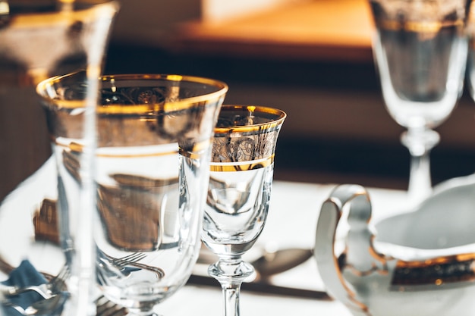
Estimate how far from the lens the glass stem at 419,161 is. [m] 0.903 metres.
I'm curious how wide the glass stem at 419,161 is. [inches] 0.6 inches.
